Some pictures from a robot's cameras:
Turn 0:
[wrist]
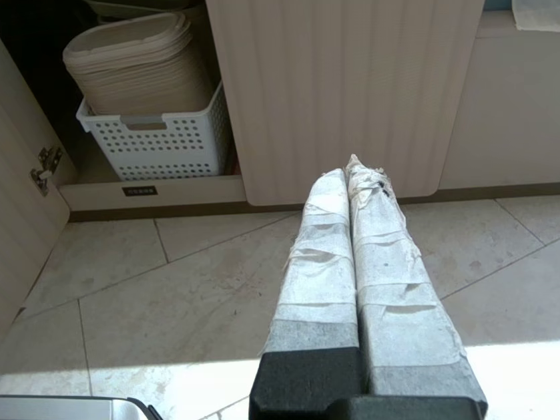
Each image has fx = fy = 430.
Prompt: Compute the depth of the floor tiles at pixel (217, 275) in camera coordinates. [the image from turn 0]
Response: 89 cm

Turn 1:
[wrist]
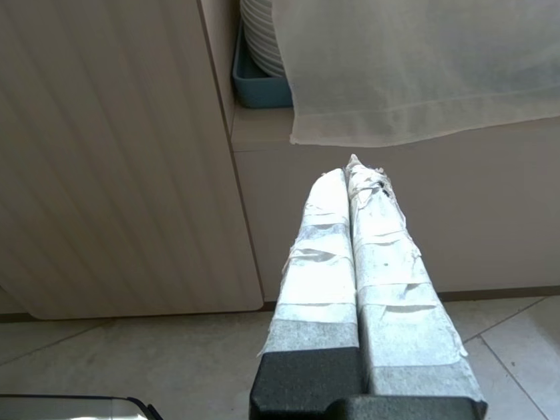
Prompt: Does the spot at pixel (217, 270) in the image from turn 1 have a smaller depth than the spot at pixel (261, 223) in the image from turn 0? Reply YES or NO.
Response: YES

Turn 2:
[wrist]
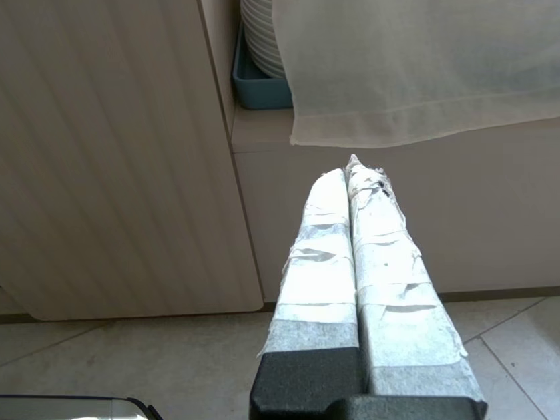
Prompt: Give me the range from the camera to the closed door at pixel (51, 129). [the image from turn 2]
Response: 48 cm

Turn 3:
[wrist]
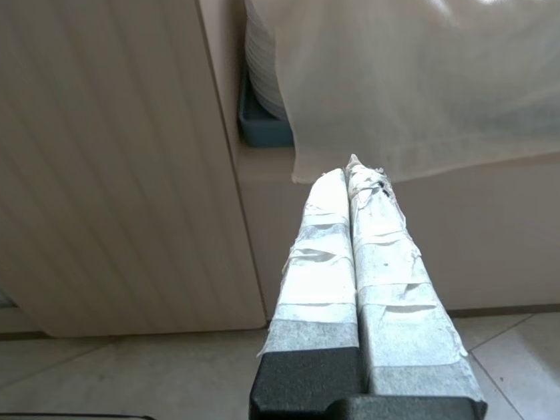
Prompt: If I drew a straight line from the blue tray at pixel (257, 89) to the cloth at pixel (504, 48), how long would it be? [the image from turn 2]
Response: 29 cm

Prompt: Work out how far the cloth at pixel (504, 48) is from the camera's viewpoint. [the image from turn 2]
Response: 46 cm

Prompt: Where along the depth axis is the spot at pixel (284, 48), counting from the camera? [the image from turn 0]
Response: 68 cm

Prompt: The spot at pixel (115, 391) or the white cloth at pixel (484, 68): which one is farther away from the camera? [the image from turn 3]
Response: the spot at pixel (115, 391)

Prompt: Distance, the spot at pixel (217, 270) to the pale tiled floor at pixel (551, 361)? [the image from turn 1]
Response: 57 cm

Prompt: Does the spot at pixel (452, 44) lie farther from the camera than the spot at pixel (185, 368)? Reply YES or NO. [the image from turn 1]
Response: NO

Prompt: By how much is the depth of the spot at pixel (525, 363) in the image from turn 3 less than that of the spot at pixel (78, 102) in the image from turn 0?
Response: 41 cm

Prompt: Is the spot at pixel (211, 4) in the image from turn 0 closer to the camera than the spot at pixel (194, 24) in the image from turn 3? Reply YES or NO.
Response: NO

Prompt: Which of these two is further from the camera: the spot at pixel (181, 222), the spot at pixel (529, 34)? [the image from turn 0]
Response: the spot at pixel (181, 222)

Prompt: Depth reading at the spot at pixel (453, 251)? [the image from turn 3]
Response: 65 cm

